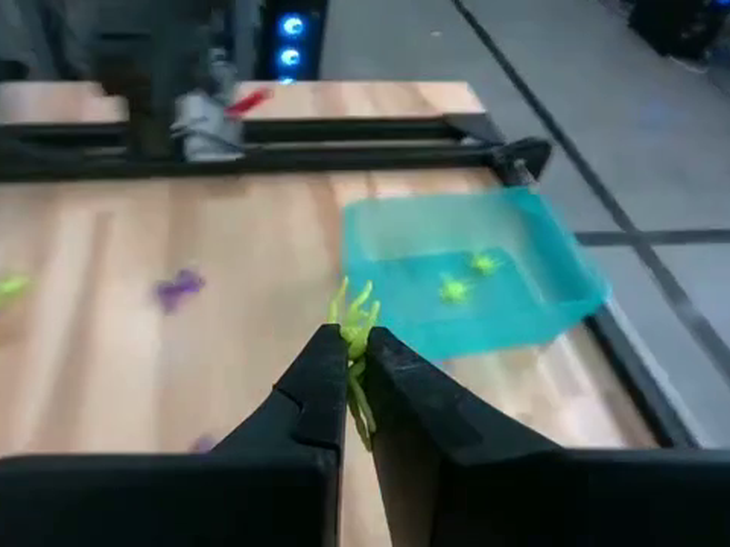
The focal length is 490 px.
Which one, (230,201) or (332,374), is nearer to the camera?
(332,374)

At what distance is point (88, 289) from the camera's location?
15.13 inches

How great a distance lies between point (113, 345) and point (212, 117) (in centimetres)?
25.5

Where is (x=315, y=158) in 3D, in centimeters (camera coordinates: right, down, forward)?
(-5.3, -12.1, 51.7)

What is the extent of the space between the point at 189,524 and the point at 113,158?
20.03 inches

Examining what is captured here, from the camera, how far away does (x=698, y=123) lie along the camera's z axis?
2.540 meters

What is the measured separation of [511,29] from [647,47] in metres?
0.826

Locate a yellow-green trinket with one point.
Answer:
(353, 328)

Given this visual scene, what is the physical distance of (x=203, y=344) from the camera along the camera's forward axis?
1.214ft

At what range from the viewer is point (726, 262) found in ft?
6.135

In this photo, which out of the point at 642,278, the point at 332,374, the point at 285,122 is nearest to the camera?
the point at 332,374

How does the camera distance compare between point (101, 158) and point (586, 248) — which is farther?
point (586, 248)

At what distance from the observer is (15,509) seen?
0.103ft

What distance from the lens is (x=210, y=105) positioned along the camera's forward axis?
492mm

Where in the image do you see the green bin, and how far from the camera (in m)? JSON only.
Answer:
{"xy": [470, 281], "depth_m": 0.453}

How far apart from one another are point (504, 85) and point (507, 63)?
0.931ft

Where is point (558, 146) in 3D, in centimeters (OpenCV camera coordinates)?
(83.9, -55.5, 222.7)

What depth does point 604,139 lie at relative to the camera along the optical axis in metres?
2.318

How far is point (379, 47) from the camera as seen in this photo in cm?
262.2
